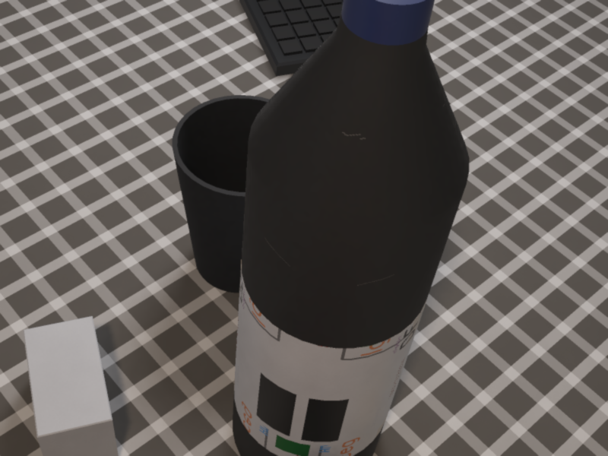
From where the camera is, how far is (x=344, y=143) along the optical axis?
0.30 metres

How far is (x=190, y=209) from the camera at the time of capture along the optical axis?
520 millimetres

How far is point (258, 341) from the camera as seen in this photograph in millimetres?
397

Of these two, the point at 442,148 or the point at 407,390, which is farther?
the point at 407,390

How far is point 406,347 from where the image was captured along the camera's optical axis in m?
0.41

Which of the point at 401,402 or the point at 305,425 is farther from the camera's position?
the point at 401,402

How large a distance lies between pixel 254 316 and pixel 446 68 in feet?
1.41

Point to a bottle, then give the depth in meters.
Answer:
(343,234), 0.314 meters

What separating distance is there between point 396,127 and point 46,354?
27.1 cm

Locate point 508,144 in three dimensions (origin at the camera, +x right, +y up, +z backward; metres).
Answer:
(0.164, 0.067, -0.693)

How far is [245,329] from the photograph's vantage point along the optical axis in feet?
1.34

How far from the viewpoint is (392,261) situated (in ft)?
1.08

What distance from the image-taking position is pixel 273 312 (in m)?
0.37

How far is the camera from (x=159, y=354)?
0.54 meters

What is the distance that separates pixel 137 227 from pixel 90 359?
146 mm

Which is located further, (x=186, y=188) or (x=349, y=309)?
(x=186, y=188)

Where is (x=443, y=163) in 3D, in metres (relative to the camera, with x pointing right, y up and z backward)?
(0.051, 0.024, -0.317)

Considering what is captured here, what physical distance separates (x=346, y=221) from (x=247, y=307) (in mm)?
100
